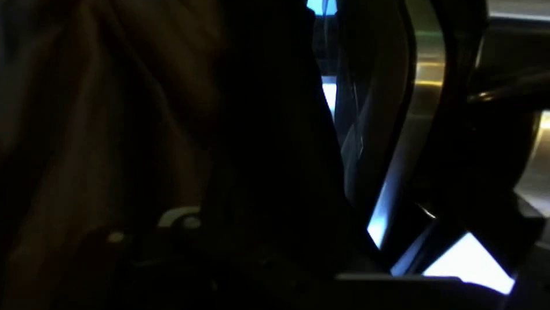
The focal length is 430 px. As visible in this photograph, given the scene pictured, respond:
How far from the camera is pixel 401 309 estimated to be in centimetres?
8.9

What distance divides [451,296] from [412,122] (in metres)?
0.082

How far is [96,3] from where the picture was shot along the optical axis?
49.1 centimetres

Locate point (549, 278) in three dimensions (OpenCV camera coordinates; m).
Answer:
(0.056, 0.025, 0.089)

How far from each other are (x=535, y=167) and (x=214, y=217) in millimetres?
115

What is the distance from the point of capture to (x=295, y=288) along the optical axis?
85 mm

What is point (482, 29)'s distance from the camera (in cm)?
14.4

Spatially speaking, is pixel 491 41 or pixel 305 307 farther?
pixel 491 41

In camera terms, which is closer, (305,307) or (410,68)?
(305,307)

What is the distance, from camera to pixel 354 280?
0.098m

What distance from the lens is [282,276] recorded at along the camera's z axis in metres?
0.089

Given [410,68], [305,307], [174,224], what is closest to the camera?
[305,307]

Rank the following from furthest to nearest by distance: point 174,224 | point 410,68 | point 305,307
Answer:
point 410,68 > point 174,224 > point 305,307

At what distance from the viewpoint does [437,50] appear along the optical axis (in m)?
0.154

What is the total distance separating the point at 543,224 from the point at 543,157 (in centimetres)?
4.1

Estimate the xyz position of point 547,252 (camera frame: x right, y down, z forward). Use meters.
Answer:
(0.062, 0.022, 0.099)

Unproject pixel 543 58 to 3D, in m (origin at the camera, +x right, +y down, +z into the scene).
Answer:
(0.093, -0.034, 0.148)

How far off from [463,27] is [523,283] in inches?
3.87

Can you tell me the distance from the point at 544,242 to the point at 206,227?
0.085 metres

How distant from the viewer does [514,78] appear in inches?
5.92

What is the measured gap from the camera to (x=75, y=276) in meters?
0.094

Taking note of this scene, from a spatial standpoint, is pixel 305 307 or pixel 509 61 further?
pixel 509 61

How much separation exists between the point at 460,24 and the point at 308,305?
0.123 meters
